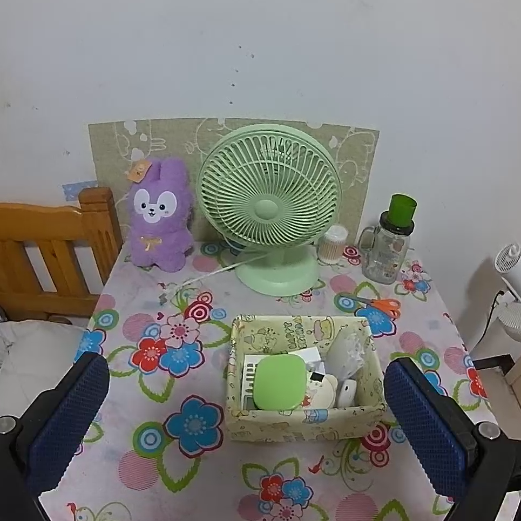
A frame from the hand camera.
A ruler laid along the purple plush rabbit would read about 222 mm.
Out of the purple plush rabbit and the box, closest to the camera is the box.
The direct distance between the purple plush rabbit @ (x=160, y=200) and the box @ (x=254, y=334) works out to 321 mm.
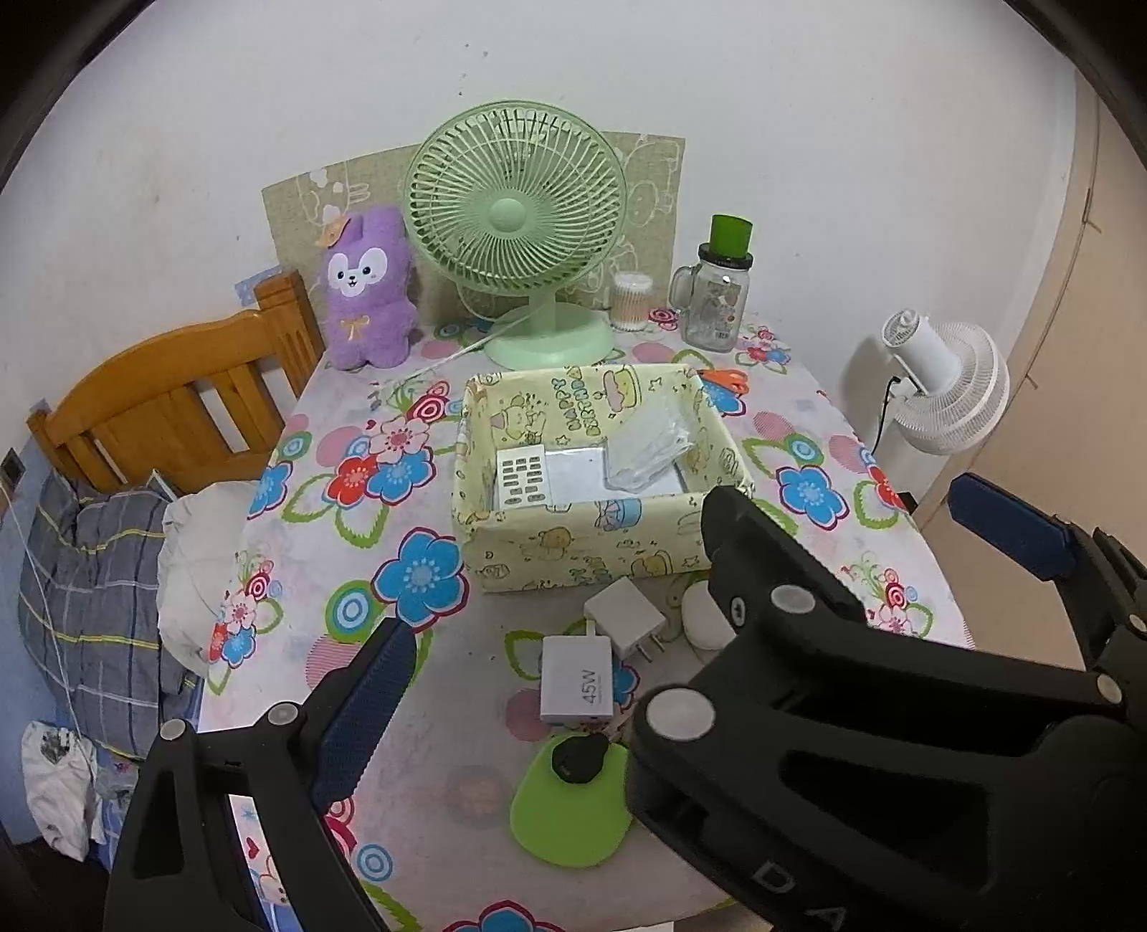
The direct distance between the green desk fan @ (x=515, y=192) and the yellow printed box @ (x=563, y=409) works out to 207 mm.
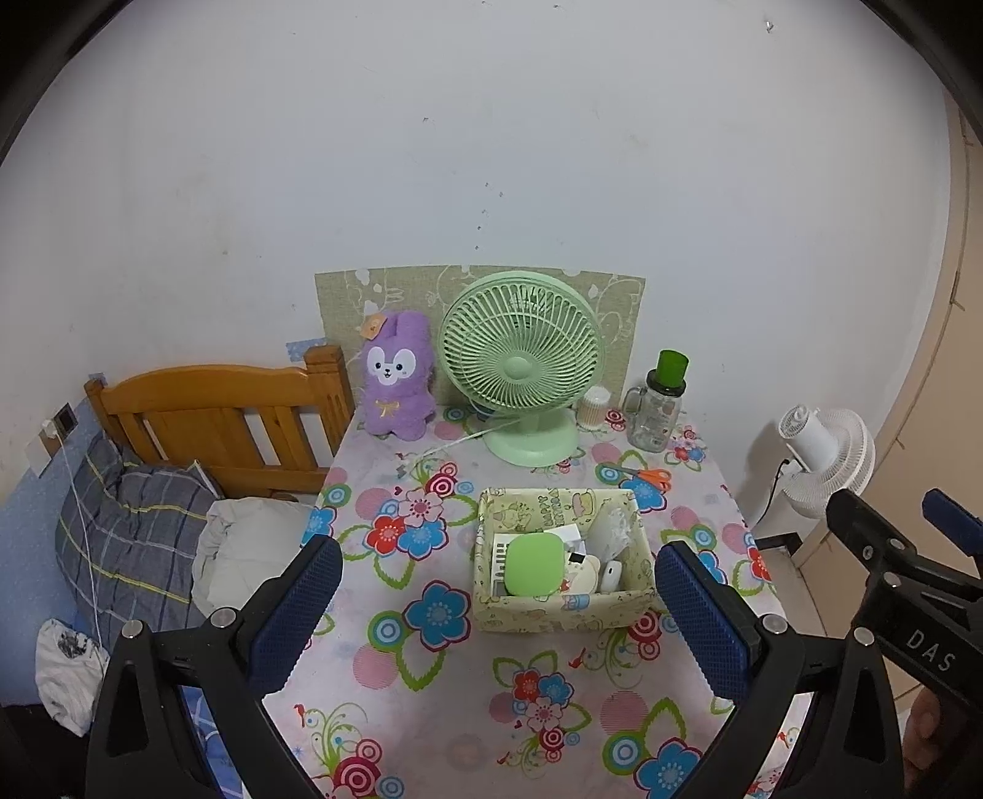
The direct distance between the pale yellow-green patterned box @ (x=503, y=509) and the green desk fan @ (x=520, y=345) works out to 209 mm.
